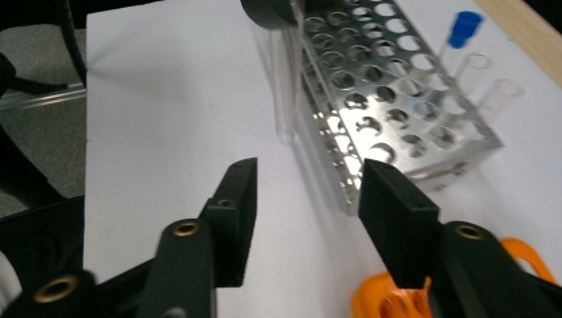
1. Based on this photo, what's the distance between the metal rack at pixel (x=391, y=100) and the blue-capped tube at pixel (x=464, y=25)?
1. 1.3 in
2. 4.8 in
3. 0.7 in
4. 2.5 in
4
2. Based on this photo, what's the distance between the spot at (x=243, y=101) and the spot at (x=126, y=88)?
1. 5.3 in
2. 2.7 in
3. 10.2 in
1
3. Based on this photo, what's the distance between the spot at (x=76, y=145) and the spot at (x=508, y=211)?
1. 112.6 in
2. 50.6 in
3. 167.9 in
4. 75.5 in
2
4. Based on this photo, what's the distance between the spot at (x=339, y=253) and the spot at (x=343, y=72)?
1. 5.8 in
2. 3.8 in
1
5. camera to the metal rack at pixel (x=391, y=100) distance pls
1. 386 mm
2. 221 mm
2
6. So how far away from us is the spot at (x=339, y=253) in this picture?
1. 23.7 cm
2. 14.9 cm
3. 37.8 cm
1
